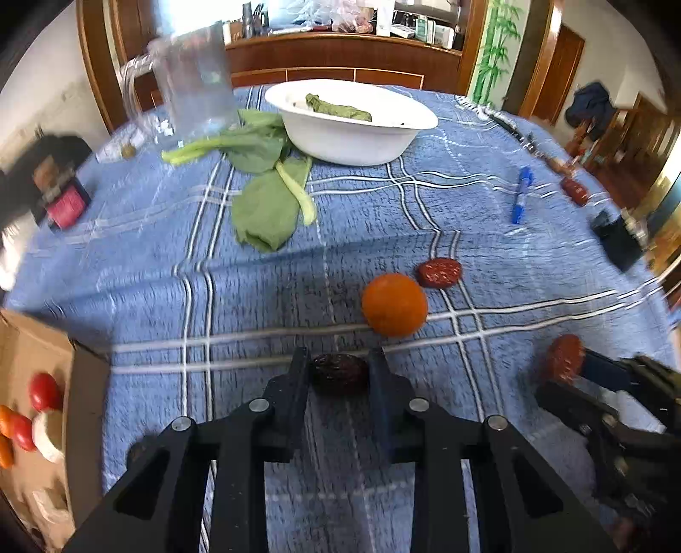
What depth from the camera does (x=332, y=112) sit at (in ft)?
0.67

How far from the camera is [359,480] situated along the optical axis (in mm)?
97

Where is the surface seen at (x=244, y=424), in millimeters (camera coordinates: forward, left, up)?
(66, 28, -41)

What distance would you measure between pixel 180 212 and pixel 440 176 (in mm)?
226

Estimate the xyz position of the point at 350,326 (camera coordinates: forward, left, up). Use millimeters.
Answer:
(138, -6, -21)

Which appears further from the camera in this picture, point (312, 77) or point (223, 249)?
point (312, 77)

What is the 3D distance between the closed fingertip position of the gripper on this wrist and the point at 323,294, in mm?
35

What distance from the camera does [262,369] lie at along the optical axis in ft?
0.40

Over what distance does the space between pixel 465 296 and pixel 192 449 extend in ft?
0.52

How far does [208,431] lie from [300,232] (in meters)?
0.13

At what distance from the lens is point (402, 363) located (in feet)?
0.42

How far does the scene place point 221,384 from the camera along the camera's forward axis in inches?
4.64

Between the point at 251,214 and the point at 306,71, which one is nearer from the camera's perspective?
the point at 251,214

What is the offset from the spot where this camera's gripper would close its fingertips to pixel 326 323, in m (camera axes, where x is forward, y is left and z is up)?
(0.007, 0.007, 0.015)

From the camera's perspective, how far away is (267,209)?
0.17 metres

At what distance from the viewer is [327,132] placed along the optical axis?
167 millimetres

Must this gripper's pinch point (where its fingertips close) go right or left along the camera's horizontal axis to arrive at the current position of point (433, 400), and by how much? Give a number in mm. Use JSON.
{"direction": "right", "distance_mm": 48}

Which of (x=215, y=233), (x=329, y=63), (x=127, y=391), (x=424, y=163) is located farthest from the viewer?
(x=329, y=63)

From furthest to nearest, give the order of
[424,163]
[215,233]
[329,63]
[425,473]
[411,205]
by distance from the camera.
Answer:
1. [329,63]
2. [424,163]
3. [411,205]
4. [215,233]
5. [425,473]

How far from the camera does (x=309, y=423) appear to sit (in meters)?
0.11

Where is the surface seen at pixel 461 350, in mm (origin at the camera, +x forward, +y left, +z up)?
(132, -68, -36)

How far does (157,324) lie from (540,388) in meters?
0.22

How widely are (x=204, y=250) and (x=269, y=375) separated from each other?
0.09 metres

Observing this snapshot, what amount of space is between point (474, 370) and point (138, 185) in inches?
13.34

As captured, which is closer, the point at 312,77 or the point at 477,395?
the point at 477,395

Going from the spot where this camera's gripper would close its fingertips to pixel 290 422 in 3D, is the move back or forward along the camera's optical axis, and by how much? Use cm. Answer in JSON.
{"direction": "back", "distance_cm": 5.8}

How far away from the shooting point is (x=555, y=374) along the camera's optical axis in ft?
0.33
